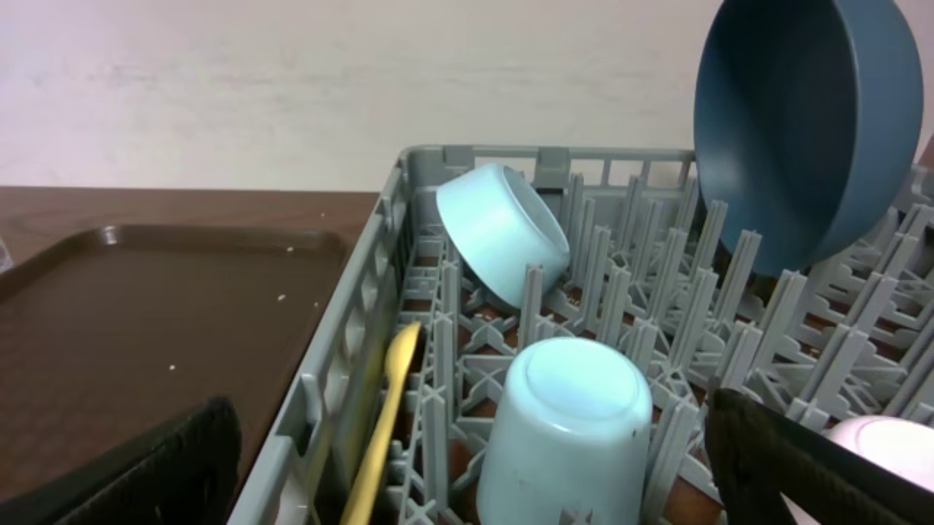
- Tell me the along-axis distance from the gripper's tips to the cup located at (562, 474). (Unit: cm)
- 5.3 cm along the approach axis.
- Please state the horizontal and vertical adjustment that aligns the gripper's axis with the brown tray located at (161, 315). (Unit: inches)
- It's 9.8 in left and 5.1 in down.
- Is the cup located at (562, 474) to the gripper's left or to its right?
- It's right for the cup located at (562, 474).
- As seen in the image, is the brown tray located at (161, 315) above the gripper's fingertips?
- Yes.
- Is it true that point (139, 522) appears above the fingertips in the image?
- No.
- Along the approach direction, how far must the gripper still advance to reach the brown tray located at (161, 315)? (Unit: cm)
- 25.8 cm along the approach axis.
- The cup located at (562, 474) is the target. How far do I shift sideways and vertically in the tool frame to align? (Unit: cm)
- It's 3.6 cm right and 7.2 cm down.
